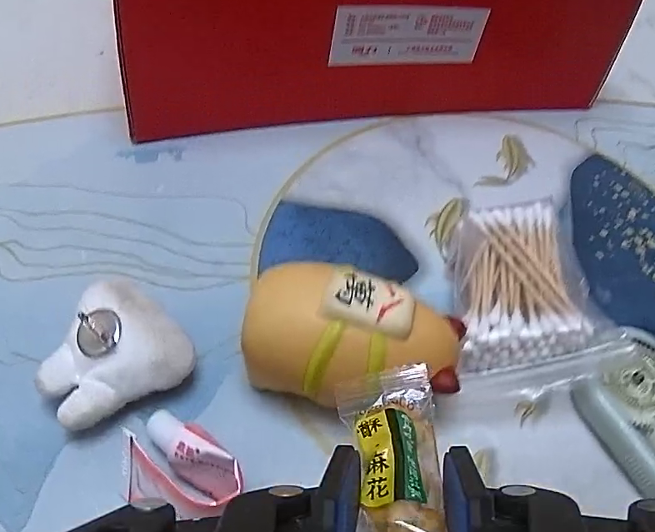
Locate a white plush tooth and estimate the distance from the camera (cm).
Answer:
(112, 350), 21.0 cm

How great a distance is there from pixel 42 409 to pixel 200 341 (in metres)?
0.070

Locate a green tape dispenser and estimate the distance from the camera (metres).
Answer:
[645,425], 0.218 metres

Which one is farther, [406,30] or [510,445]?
[406,30]

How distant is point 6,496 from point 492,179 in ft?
0.896

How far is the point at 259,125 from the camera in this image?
12.81 inches

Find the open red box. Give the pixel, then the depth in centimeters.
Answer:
(374, 42), 29.7 centimeters

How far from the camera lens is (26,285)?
253 mm

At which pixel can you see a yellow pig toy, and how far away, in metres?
[345,333], 0.198 metres

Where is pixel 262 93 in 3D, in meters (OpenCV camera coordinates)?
(-0.034, -0.088, 0.309)

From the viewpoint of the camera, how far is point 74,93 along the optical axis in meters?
0.339

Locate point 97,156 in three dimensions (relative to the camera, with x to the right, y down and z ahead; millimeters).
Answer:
(-120, -57, 306)

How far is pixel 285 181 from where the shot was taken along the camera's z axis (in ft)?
0.997

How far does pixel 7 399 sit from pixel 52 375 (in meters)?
0.032

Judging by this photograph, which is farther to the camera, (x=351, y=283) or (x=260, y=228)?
(x=260, y=228)

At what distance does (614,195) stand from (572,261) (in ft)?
0.220

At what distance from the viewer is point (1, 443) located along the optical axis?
0.208 metres

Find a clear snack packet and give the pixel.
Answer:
[395,458]

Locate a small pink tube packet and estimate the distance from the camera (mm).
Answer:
[182, 462], 195 mm

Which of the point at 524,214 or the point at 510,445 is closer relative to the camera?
the point at 510,445

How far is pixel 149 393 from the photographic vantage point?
22.7 centimetres

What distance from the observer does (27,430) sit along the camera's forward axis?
212 millimetres

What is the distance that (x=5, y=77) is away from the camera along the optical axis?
1.141 ft
